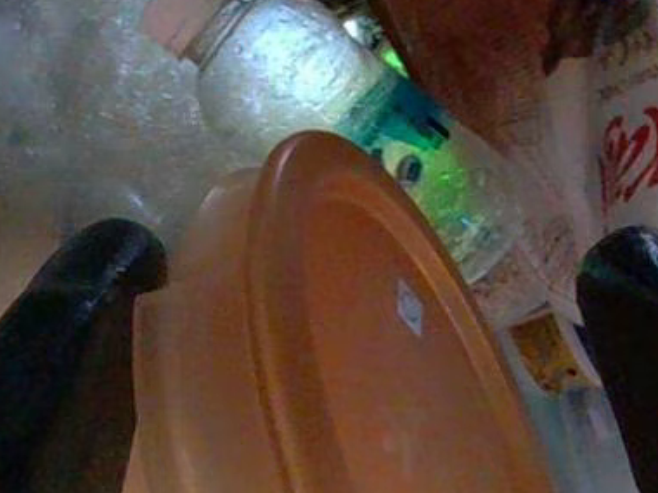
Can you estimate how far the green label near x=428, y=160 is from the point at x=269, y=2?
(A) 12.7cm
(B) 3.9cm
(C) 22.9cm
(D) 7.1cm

(D) 7.1cm

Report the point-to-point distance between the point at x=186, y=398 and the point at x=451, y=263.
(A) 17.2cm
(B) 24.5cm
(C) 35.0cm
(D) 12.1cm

(D) 12.1cm

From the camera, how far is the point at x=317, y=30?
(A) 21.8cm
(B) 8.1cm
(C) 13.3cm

(A) 21.8cm

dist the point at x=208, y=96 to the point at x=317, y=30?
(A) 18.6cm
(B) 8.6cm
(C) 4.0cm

(C) 4.0cm

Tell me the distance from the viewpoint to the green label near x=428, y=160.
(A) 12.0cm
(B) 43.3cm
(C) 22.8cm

(C) 22.8cm

